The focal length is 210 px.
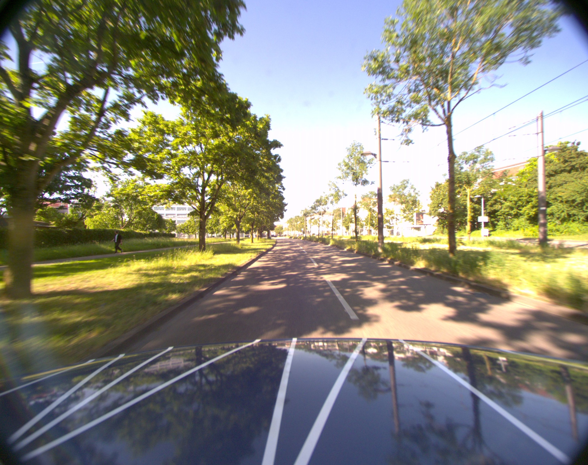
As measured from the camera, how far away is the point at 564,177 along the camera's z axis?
83.3 ft

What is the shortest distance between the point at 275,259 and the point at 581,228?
3297cm

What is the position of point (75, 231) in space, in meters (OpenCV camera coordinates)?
(-24.91, -0.36, 23.41)

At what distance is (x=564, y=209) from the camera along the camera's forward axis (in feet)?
75.4

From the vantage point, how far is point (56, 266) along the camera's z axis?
9.62 meters

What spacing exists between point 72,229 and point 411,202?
39.5m

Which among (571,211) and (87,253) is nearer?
(87,253)

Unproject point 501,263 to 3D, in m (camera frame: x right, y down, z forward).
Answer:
(5.33, 0.74, 5.32)

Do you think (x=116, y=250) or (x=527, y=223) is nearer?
(x=116, y=250)

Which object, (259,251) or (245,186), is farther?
(245,186)

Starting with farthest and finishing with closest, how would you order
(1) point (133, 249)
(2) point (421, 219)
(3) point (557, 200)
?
(2) point (421, 219), (3) point (557, 200), (1) point (133, 249)

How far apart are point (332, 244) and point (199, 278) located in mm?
17850

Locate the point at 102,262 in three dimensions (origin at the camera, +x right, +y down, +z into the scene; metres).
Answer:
(-10.41, 1.47, 11.16)

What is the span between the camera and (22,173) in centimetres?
442

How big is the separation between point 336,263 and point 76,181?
33.0 metres

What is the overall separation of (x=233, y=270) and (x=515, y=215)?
3890 cm

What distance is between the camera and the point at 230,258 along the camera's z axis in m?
12.8

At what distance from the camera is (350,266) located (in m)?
9.68

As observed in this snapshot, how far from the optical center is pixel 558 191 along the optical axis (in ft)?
79.7

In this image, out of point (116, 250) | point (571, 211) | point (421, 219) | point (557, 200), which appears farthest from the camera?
point (421, 219)

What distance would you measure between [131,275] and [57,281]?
193 cm

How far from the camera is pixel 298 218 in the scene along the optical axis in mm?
66336

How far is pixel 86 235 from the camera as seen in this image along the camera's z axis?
25144 mm
